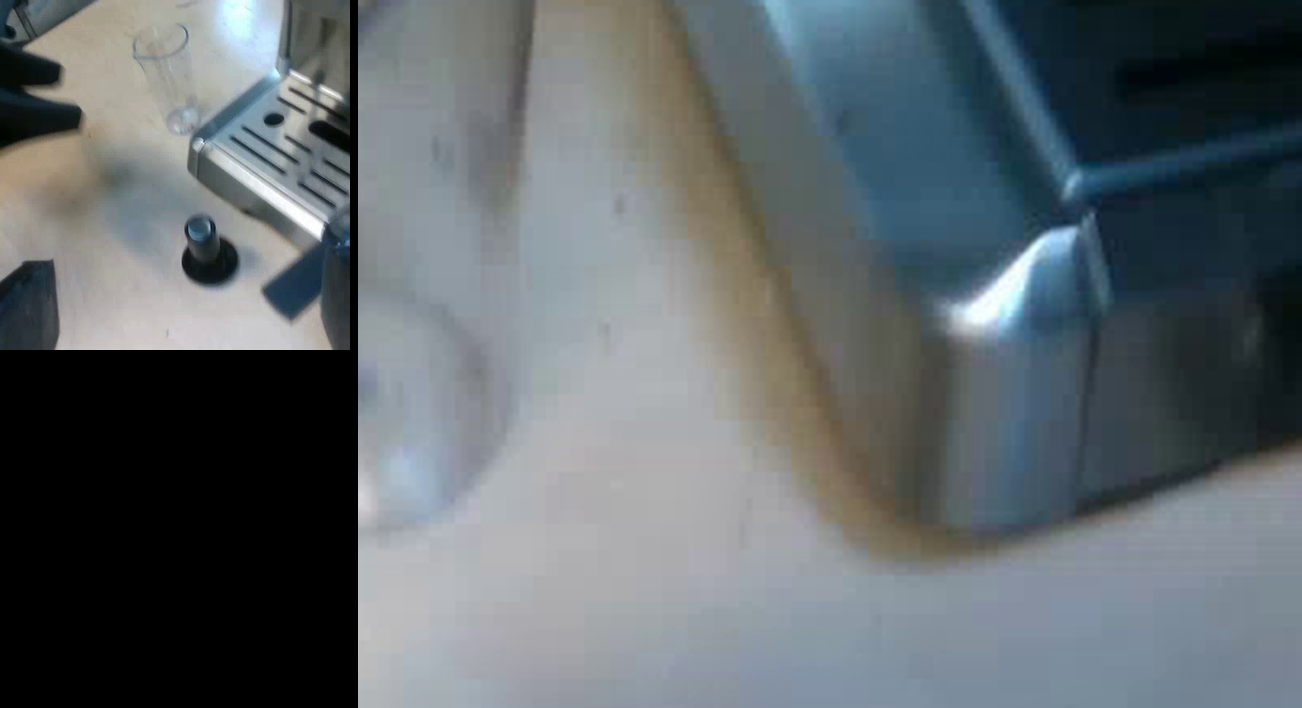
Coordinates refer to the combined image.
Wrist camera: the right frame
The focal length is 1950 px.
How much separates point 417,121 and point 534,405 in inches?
3.60

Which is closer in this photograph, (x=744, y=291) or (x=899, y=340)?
(x=899, y=340)

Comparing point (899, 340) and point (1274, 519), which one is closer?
point (899, 340)

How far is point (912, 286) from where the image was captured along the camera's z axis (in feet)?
0.77

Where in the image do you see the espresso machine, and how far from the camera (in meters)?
(951,136), 0.241 meters

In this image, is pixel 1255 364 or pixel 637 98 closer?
pixel 1255 364

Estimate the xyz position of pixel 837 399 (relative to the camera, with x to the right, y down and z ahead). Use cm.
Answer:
(0.1, 0.6, 26.4)

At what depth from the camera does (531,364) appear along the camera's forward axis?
28.1 cm

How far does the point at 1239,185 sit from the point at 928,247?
3.9cm

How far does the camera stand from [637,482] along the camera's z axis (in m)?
0.27

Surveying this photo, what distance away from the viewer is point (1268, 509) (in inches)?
11.19

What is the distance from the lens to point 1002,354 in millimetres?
235

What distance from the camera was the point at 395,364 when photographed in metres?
0.23

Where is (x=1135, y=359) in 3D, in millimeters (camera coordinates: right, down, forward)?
(37, 1, 244)

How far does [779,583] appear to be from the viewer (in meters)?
0.27

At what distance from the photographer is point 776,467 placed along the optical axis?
277 millimetres

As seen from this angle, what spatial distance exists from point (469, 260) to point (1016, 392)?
68mm

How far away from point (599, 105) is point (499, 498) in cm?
7.0
